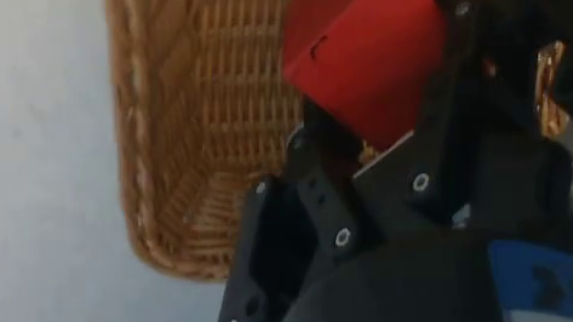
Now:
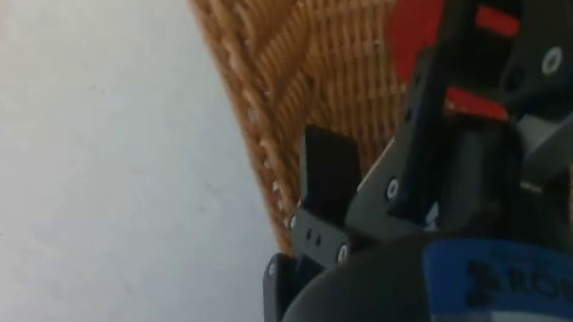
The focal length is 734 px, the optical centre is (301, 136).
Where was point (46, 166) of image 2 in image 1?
out of view
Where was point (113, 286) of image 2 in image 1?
out of view
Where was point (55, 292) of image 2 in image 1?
out of view
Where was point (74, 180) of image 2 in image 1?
out of view
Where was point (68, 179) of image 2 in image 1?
out of view
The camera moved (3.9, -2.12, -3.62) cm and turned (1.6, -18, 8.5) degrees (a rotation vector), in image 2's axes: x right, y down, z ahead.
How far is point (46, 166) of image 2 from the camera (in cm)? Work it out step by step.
In image 1: out of view, so can't triangulate
Depth by eye ≈ 41.0 cm
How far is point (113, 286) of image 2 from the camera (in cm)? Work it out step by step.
In image 1: out of view, so can't triangulate
Depth by eye ≈ 46.2 cm
